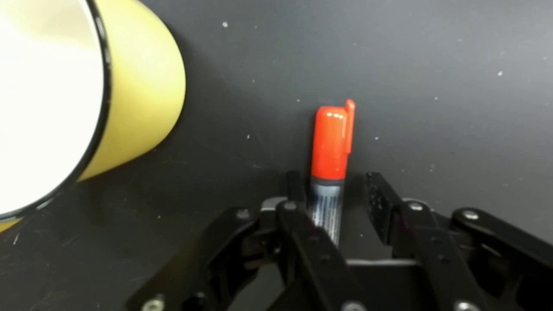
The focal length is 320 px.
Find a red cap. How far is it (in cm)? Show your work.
Pixel: (333, 137)
Endpoints: (329, 179), (335, 106)
Apparent size = sqrt((335 - 329)**2 + (179 - 106)**2) = 73 px
Physical size ~ 3.7 cm
Depth = focal length * physical size / apparent size = 320 * 3.7 / 73 = 16.2 cm
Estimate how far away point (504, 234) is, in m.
0.107
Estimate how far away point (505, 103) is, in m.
0.169
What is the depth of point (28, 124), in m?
0.092
